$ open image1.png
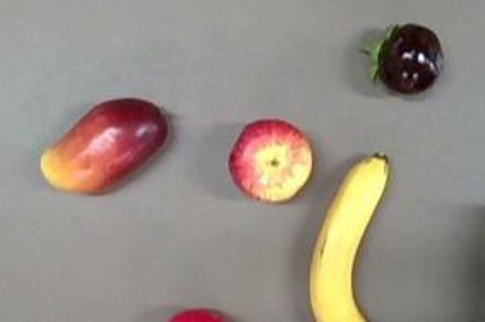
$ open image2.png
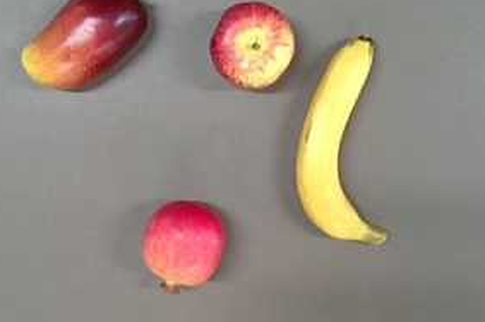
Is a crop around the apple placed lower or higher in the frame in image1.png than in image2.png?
Lower
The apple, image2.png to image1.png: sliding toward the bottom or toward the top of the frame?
Toward the bottom
